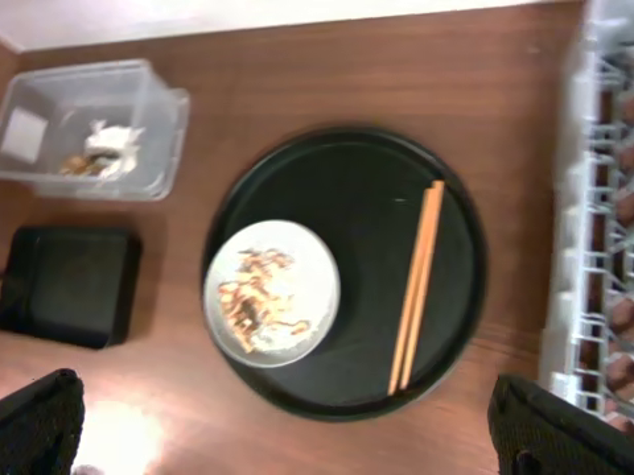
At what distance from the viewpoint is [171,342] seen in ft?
1.978

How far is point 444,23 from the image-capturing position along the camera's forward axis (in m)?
0.572

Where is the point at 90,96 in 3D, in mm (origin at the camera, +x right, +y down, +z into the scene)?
(-406, -252, 734)

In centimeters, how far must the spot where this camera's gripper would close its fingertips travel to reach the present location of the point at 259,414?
48.7

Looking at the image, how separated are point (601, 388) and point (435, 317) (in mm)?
160

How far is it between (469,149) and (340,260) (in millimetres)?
204

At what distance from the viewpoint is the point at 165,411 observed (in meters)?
0.583

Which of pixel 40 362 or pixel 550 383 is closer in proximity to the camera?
pixel 550 383

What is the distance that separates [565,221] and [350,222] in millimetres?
232

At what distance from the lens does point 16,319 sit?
70.3 centimetres

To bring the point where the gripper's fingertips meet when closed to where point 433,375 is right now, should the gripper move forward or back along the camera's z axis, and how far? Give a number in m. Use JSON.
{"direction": "forward", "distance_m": 0.377}

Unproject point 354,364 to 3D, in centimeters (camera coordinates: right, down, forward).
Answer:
(4.3, 15.0, 50.9)

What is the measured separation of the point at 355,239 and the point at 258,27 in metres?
0.389

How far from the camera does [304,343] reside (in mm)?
526

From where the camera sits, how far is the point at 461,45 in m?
0.557

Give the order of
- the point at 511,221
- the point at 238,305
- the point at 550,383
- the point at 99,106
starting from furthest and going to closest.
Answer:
1. the point at 99,106
2. the point at 238,305
3. the point at 511,221
4. the point at 550,383

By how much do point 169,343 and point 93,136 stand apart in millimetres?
378

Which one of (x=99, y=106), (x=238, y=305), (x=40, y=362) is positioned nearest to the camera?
(x=238, y=305)

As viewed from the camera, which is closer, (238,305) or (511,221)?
(511,221)

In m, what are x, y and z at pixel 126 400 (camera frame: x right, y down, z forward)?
(-0.281, 0.240, 0.608)

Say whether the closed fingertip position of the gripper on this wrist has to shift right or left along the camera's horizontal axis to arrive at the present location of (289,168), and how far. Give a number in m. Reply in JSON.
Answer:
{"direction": "left", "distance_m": 0.031}

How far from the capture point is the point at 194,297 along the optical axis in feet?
1.990

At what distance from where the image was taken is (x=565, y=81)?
501 millimetres

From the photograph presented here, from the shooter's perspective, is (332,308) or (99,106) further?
(99,106)

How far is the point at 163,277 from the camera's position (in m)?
0.631

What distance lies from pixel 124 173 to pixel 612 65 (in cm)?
61.7

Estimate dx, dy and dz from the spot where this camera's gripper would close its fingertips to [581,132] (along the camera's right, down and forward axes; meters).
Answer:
(0.244, -0.129, 0.305)
